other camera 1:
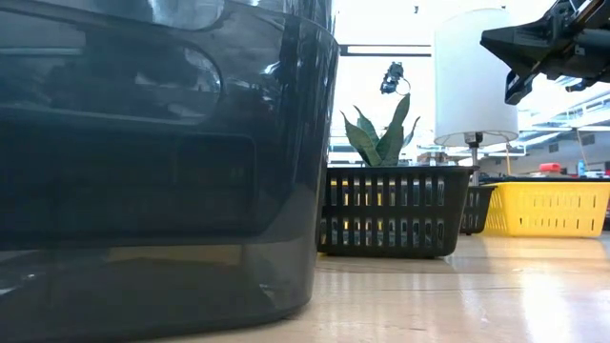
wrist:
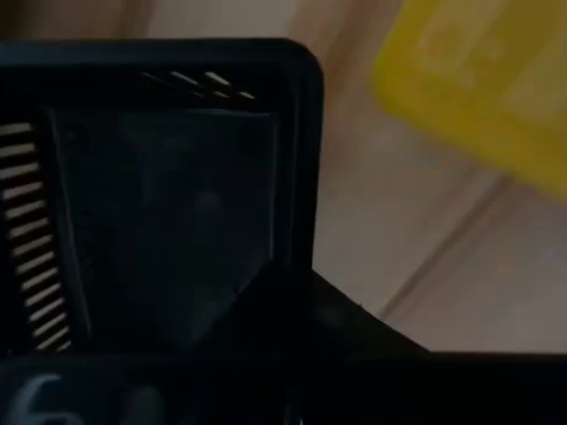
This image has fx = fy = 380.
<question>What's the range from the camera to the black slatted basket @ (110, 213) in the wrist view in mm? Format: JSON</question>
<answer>{"answer_mm": 167}</answer>
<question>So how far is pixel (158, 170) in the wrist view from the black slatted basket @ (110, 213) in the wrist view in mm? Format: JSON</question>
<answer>{"answer_mm": 32}</answer>
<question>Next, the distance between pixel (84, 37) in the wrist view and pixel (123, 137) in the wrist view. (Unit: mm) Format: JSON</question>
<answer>{"answer_mm": 40}</answer>
